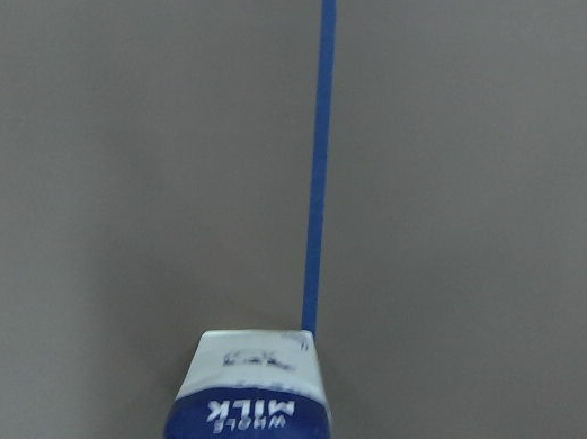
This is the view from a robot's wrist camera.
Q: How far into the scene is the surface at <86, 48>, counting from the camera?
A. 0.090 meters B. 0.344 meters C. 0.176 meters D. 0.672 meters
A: B.
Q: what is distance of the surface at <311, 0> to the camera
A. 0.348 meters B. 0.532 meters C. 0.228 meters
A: A.
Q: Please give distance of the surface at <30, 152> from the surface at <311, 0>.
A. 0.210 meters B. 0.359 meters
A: A.
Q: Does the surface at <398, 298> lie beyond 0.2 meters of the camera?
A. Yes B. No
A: A.
